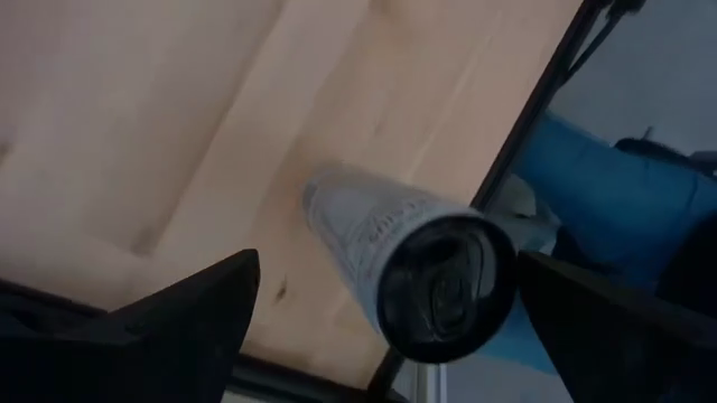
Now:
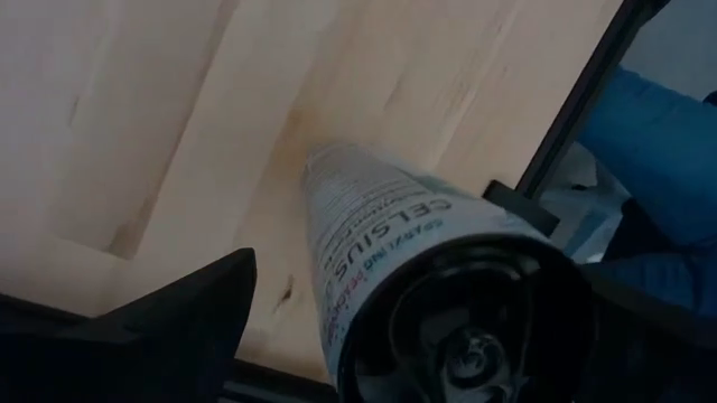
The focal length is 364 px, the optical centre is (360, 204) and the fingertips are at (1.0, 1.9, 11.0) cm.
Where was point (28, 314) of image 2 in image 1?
[56, 304]
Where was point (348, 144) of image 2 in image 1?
[347, 165]
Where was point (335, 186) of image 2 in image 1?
[344, 196]
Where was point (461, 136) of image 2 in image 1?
[428, 160]
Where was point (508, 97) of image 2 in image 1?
[465, 131]
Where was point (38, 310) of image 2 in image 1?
[64, 301]
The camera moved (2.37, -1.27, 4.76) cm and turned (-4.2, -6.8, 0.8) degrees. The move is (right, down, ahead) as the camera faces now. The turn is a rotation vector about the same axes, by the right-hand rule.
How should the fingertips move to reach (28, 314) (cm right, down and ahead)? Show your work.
In image 1: (56, 304)
Lens distortion: small
Corrected for the turn = (56, 304) rotated by (4.2, 6.8, -0.8) degrees = (128, 272)
Shift in x = 128 - 28 = 100 px
Pixels from centre = 128 - 360 = -232 px
Depth = (focal length × move right - pixels from centre × move ahead) / shift = (364 × 2.37 - (-232) × 4.76) / 100 = (862.68 - (-1104.32)) / 100 = 1967 / 100 = 19.7 cm
Right of the camera ≈ -18.2 cm
Down from the camera ≈ 6.0 cm
Offset = (right, down, depth) - fingertips = (-18.2, 6.0, 19.7) - (1.0, 1.9, 11.0) = (-19.2, 4.1, 8.7) cm
Would closing now pinch that exact spot? no
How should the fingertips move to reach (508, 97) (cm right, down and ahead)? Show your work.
In image 1: (465, 131)
Lens distortion: small
Corrected for the turn = (465, 131) rotated by (4.2, 6.8, -0.8) degrees = (515, 97)
Shift in x = 515 - 508 = 7 px, too small to triangulate
Estimated depth ≈ 22.8 cm
Right of the camera = (x - centre x) × depth / focal length = (508 - 360) × 22.8 / 364 = 9.3 cm
Down from the camera = (y - centre y) × depth / focal length = (97 - 204) × 22.8 / 364 = -6.7 cm
Offset = (right, down, depth) - fingertips = (9.3, -6.7, 22.8) - (1.0, 1.9, 11.0) = (8.3, -8.6, 11.8) cm
Would closing now pinch that exact spot? no
